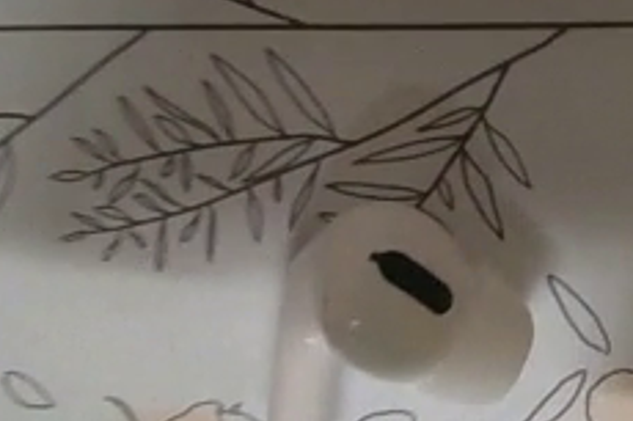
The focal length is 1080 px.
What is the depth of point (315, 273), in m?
0.105
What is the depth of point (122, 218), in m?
0.112
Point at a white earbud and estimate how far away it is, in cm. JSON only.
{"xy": [386, 301], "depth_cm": 9.7}
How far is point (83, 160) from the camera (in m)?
0.111
